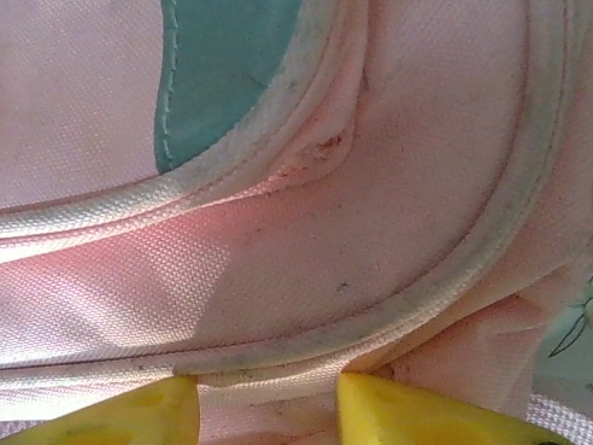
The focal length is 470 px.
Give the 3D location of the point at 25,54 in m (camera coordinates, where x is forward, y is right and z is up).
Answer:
(0.095, -0.057, 0.035)

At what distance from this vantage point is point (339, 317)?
8.8cm

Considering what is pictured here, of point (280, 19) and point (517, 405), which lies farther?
point (517, 405)

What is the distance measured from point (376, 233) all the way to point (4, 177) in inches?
3.00

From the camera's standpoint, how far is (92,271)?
0.091 m

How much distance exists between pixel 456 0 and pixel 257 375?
0.077 meters

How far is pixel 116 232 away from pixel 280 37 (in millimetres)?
47

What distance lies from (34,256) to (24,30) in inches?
1.88

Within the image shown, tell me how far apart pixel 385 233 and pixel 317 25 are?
0.126ft

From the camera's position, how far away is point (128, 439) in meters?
0.068

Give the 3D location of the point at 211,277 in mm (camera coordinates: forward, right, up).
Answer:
(89, -16, -11)

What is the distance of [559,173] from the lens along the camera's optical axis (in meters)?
0.090

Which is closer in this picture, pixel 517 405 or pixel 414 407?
pixel 414 407

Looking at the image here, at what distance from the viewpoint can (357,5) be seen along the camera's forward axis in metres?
0.081

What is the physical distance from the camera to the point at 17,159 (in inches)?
3.66

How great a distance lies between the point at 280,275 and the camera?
89 mm

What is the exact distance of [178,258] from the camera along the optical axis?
90mm

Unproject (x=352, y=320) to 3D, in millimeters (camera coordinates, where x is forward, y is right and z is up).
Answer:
(86, 10, -18)

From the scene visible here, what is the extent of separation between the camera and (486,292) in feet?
0.296

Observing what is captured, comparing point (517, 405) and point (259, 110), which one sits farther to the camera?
point (517, 405)
